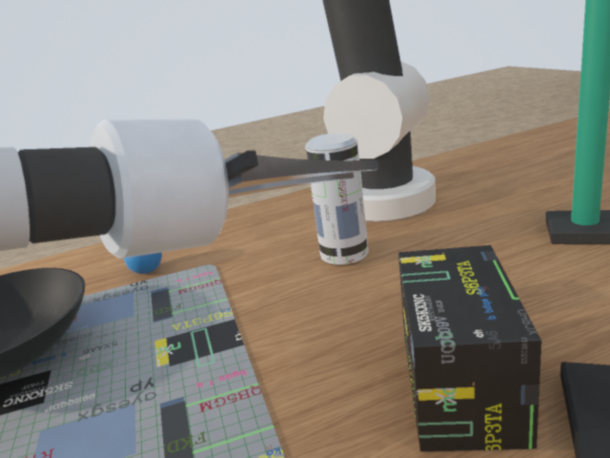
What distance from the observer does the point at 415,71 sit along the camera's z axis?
678 mm

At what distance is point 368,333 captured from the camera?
0.46 m

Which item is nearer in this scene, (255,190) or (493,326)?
(493,326)

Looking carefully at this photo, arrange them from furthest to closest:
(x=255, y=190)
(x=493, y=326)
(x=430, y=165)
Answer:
1. (x=430, y=165)
2. (x=255, y=190)
3. (x=493, y=326)

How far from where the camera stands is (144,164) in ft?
0.87

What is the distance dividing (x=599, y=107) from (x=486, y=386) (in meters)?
0.33

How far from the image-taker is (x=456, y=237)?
60.2 cm

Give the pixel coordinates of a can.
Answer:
(338, 203)

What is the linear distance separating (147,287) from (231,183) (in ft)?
1.06

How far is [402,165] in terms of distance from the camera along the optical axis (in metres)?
0.67

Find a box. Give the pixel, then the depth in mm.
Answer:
(469, 351), 299 mm

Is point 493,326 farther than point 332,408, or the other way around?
point 332,408

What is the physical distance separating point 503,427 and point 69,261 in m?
0.56

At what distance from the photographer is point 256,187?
14.07 inches

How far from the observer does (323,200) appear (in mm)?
544

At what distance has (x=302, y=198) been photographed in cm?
78.6

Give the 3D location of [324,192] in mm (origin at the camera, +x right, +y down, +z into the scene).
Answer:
(20, -37, 539)

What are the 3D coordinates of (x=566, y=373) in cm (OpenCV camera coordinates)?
(17.4, 9.6, 35.8)

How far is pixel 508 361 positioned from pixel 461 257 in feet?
0.34
